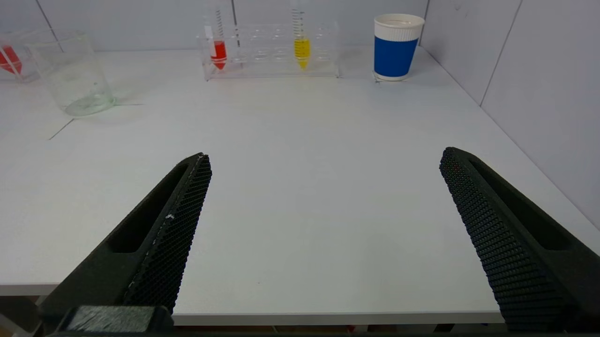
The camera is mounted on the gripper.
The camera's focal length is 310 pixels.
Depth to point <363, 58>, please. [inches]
23.7
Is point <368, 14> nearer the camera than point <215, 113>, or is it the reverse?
point <215, 113>
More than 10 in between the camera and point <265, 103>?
Yes
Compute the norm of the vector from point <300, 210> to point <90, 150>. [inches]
11.1
